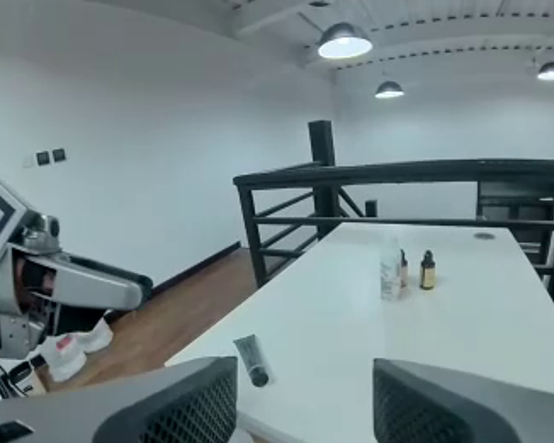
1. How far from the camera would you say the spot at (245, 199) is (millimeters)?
1360 millimeters
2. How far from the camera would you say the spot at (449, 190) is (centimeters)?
471.5 centimeters
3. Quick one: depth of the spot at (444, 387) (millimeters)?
64 millimeters
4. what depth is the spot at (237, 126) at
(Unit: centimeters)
315.7 centimeters
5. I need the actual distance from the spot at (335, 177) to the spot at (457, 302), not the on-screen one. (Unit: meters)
0.734 meters
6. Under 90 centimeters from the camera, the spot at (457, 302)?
Yes
